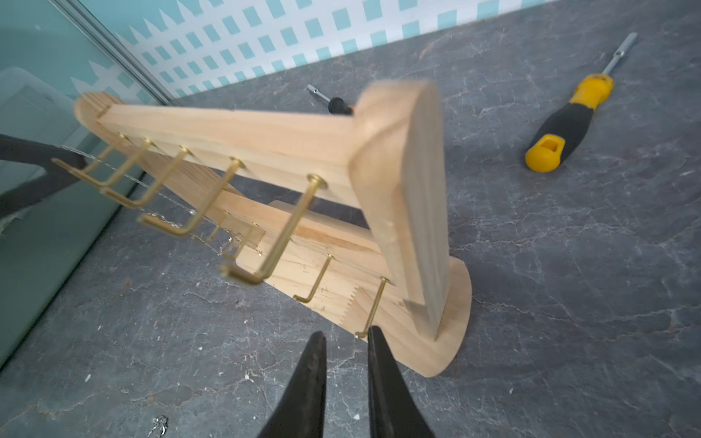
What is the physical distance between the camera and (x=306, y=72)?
0.490m

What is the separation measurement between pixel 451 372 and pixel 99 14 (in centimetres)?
95.5

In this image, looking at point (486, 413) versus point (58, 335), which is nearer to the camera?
point (486, 413)

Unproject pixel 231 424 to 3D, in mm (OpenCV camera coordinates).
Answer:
(-100, 176, 218)

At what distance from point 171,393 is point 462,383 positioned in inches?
11.07

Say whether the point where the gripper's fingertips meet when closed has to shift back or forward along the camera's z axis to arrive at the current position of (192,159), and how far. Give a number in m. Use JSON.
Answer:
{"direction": "forward", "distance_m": 0.026}

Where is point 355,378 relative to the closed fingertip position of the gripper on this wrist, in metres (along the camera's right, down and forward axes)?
(0.008, 0.077, 0.107)

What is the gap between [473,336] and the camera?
0.618 feet

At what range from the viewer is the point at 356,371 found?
0.204 meters

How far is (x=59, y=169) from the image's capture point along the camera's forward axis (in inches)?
5.82

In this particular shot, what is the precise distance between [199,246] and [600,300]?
0.427m

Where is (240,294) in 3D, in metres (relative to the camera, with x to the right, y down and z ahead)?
(-0.120, 0.089, 0.284)

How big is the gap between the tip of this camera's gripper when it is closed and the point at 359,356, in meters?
0.131

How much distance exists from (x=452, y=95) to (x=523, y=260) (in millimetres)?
216

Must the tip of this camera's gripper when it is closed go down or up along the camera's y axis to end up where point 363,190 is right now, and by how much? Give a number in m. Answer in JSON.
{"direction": "up", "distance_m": 0.055}

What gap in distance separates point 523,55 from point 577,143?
0.536 ft

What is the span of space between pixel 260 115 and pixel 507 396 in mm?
219

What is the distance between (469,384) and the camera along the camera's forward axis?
176 mm

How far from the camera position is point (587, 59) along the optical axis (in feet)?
0.906

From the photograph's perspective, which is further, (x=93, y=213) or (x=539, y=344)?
(x=93, y=213)

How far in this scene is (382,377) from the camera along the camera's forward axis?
7.4 cm

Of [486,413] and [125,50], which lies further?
[125,50]

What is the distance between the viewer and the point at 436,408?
0.574 ft

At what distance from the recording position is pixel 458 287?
0.205 meters

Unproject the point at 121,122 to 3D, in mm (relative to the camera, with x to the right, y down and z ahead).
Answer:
(-130, -49, 143)

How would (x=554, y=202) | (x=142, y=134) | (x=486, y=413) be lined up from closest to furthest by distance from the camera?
(x=142, y=134) → (x=486, y=413) → (x=554, y=202)

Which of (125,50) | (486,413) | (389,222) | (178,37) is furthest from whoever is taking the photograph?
(125,50)
